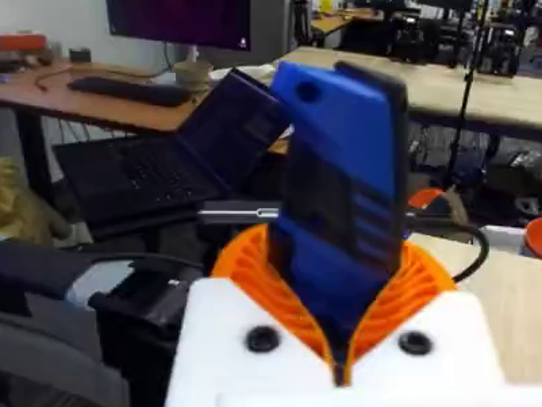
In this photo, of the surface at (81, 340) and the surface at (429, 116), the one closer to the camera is the surface at (81, 340).
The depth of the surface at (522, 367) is 0.6 m.
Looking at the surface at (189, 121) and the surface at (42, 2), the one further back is the surface at (42, 2).
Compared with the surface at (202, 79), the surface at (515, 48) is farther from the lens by 0.7 m.
